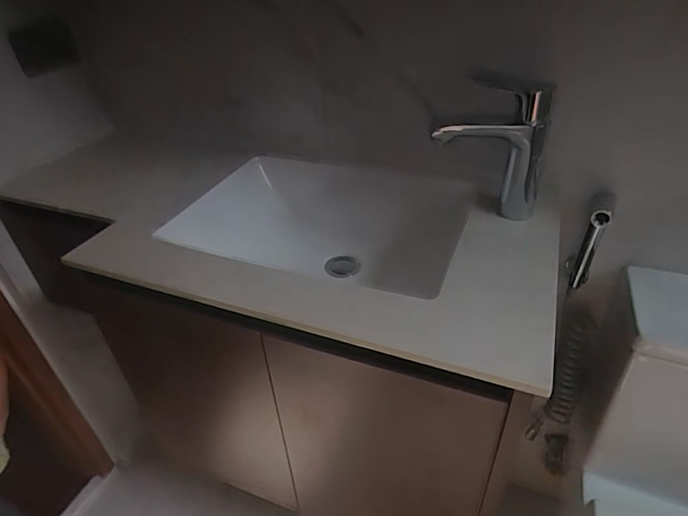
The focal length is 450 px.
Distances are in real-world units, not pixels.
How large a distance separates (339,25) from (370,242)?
0.360 metres

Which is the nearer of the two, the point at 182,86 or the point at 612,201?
the point at 612,201

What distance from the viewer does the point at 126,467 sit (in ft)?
3.923

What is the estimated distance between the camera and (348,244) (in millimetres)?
832

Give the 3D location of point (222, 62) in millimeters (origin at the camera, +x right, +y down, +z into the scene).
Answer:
(-233, -375, 854)

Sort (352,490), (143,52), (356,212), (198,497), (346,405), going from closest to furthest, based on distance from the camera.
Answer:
1. (346,405)
2. (352,490)
3. (356,212)
4. (143,52)
5. (198,497)

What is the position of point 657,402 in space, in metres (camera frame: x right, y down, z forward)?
(0.452, 0.208, 0.642)

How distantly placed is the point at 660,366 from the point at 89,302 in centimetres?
80.7

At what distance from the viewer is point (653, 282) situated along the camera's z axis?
69.7 cm

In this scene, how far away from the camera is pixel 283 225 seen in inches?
33.32

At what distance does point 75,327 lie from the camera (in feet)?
3.173

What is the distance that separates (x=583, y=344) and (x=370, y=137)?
54.2 centimetres

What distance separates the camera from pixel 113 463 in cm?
119.2

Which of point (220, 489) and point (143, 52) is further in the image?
point (220, 489)

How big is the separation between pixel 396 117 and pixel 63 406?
997 mm

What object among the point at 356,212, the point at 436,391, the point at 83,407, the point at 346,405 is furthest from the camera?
the point at 83,407

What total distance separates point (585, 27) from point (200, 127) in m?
0.709

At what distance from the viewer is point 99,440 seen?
1155 mm

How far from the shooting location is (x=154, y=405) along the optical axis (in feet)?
2.400

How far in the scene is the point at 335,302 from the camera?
1.669 ft

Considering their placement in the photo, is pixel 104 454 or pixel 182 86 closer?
pixel 182 86

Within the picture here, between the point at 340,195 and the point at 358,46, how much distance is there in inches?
9.70

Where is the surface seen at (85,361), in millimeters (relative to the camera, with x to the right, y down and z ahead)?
(-580, 232, 1002)
